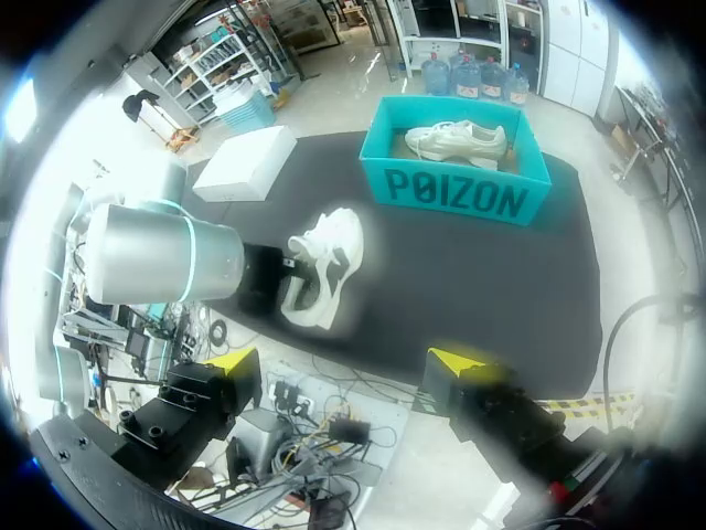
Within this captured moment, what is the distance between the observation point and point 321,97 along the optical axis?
92.71 inches

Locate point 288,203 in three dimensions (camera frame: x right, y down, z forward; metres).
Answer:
(-0.174, -0.197, 0.680)

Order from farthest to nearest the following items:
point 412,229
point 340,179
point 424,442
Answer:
point 424,442 > point 340,179 > point 412,229

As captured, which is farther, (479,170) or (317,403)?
(317,403)

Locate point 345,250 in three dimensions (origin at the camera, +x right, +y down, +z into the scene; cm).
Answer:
(0.0, -3.9, 50.4)

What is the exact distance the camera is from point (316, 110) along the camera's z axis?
2240 mm

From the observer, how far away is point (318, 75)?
9.012 ft

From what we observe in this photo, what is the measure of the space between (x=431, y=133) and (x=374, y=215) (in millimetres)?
277

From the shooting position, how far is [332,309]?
1.652 ft

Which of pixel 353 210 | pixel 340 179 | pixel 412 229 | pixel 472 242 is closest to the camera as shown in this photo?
pixel 472 242

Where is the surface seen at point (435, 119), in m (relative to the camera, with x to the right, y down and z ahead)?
(0.260, -0.429, 0.540)

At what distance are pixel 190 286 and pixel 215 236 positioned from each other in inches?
2.49

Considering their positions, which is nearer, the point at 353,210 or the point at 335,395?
the point at 353,210

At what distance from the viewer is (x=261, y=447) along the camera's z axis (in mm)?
830

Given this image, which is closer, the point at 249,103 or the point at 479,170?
the point at 479,170

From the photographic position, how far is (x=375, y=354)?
0.45 metres

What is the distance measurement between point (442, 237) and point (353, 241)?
0.20 metres

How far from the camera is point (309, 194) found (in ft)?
2.18

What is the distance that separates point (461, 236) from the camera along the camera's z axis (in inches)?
18.83

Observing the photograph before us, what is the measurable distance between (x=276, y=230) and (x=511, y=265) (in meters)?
0.62

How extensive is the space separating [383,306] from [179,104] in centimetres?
558.9

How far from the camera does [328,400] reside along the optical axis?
3.400ft

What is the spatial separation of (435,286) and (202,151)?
4.13 m
